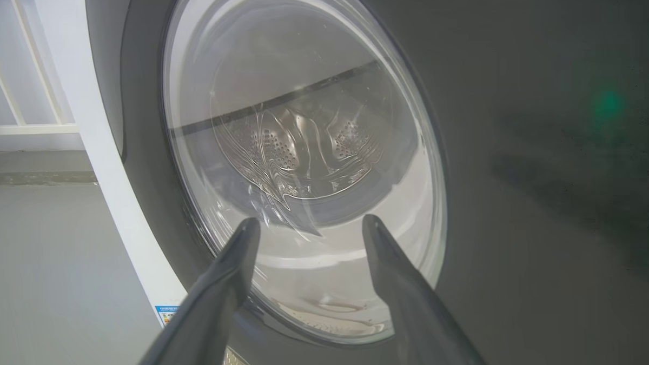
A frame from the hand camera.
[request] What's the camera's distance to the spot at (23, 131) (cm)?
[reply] 101.0 cm.
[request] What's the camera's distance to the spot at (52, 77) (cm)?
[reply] 91.5 cm.
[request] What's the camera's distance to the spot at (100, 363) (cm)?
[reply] 49.5 cm.
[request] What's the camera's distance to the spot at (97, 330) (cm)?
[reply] 55.2 cm.
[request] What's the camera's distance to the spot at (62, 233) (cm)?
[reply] 80.2 cm.
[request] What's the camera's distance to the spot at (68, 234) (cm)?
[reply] 80.4 cm.
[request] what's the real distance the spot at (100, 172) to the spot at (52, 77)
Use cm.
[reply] 99.3 cm.
